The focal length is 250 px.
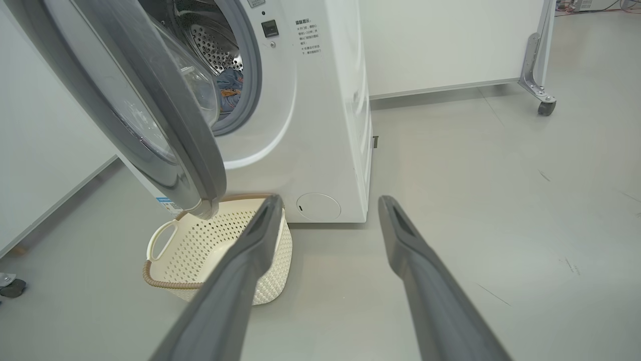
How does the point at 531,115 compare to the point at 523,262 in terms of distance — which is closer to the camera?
the point at 523,262

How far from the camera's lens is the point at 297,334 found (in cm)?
49.1

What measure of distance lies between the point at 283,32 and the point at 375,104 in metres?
0.934

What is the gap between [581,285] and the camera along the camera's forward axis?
432 mm

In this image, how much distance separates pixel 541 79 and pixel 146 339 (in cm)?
153.6

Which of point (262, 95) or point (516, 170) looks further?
point (516, 170)

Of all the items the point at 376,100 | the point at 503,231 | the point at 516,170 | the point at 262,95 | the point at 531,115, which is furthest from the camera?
the point at 376,100

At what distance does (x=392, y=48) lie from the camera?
925mm

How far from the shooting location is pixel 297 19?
34.5 centimetres

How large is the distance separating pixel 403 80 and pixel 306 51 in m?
0.776

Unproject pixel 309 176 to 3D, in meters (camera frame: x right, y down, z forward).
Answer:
(-0.022, -0.047, 0.547)

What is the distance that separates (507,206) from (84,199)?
170.4 centimetres

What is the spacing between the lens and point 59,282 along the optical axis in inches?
29.24

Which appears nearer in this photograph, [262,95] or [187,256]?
[262,95]

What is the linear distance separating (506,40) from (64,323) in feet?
5.417

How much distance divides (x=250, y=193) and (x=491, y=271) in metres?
0.571

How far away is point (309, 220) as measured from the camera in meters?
0.655

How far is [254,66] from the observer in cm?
41.6

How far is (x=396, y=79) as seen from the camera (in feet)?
3.300

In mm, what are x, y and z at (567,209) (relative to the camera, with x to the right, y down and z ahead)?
(593, 30, 554)

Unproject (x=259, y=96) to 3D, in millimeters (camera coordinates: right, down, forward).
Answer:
(-111, -188, 455)

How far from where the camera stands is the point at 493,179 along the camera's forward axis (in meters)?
0.679

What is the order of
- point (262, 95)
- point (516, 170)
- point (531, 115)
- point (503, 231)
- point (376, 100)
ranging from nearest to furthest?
point (262, 95)
point (503, 231)
point (516, 170)
point (531, 115)
point (376, 100)
